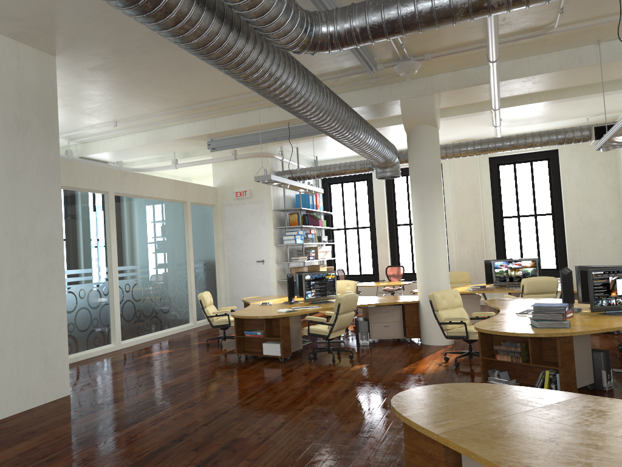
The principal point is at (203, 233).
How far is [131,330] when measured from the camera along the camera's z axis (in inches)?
426

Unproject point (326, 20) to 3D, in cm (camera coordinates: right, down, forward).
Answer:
(102, -176, 445)

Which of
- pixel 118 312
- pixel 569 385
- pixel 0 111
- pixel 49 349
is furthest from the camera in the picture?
pixel 118 312

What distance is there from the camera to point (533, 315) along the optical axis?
584 cm

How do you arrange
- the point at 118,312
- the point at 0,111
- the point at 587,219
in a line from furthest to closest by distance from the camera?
the point at 587,219, the point at 118,312, the point at 0,111

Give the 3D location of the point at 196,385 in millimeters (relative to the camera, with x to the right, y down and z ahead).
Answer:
(-91, 2003, 7118)

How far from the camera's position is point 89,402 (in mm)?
6514

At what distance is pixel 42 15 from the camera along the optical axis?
595 centimetres

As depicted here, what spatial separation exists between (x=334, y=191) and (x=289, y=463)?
18788mm

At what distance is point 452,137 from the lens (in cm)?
1402

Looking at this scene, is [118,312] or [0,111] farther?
[118,312]

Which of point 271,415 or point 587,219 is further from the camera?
point 587,219

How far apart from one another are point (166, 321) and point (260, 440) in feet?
23.6

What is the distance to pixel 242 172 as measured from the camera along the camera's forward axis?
14.0m

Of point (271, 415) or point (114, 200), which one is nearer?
point (271, 415)

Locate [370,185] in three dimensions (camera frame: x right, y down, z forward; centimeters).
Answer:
(502, -145, 1621)

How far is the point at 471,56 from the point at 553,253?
1597cm

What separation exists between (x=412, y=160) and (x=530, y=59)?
2.23 m

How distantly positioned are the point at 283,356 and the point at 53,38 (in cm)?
550

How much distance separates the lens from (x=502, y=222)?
48.0ft

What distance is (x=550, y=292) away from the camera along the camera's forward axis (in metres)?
9.43

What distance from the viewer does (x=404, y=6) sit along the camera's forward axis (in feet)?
13.7

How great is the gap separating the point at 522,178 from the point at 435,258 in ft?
48.4
